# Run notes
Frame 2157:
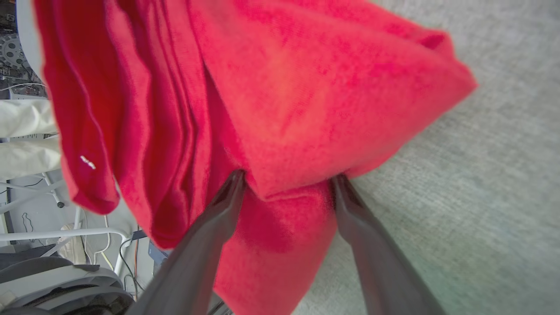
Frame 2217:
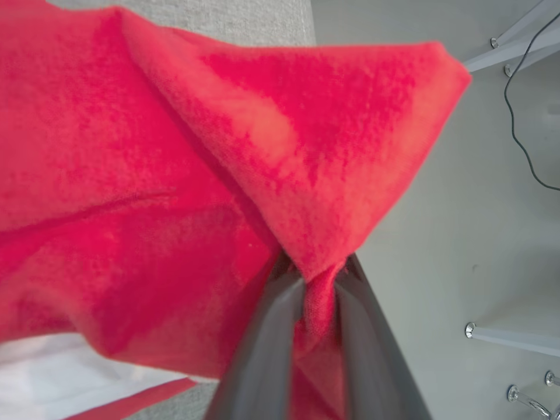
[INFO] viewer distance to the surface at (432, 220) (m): 0.748
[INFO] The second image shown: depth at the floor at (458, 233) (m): 0.776
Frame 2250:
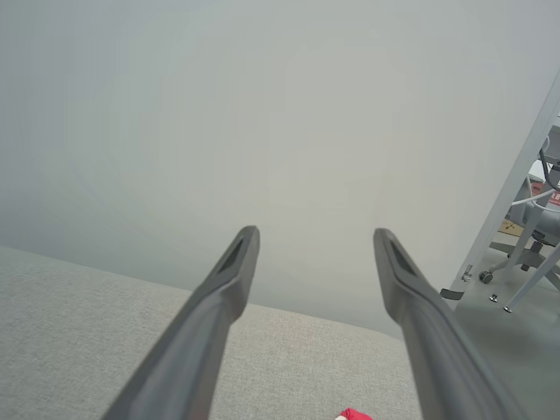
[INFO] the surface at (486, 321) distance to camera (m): 1.203
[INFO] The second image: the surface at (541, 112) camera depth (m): 0.904
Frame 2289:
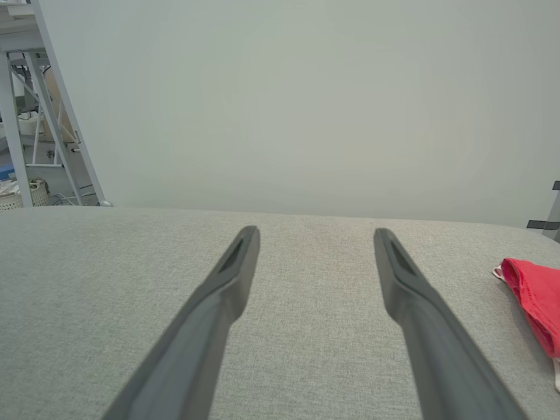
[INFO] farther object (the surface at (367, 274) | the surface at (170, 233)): surface at (170, 233)
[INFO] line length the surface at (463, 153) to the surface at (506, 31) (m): 0.224
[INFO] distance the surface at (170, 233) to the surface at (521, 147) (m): 0.676
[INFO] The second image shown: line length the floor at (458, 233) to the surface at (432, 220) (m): 0.108
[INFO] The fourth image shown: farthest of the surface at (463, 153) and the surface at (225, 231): surface at (463, 153)
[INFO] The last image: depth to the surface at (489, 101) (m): 0.507
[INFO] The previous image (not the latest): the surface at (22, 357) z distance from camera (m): 0.294
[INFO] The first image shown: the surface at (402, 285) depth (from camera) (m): 0.057
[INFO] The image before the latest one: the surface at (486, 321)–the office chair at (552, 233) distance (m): 0.551
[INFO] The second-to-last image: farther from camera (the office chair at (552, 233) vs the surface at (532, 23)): office chair at (552, 233)
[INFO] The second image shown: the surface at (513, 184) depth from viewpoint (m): 0.850
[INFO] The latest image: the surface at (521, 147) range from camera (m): 0.524
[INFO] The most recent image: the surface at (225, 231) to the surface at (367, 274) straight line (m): 0.231
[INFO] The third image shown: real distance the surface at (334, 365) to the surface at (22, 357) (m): 0.343
